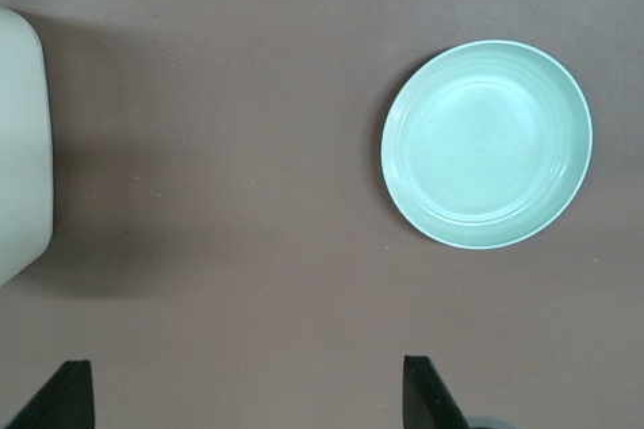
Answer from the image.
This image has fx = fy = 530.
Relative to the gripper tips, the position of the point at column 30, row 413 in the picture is lower.
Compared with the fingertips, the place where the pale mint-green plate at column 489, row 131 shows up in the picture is higher.
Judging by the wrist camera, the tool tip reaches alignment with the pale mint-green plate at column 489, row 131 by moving up.
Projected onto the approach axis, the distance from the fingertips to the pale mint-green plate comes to 13.7 in.
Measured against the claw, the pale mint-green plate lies right.
